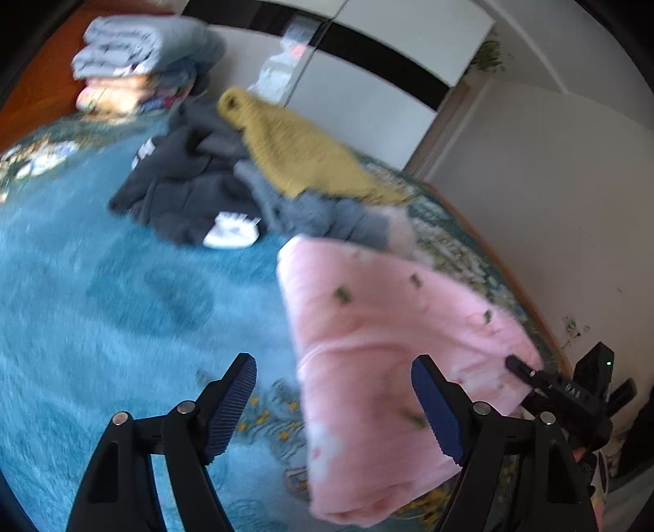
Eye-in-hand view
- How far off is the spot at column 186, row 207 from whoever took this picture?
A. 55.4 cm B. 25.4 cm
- B
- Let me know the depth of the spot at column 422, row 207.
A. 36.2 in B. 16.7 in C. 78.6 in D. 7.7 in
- A
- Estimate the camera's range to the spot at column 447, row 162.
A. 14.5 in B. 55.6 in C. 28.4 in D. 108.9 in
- D
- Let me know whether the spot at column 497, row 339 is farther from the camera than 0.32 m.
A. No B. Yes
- A
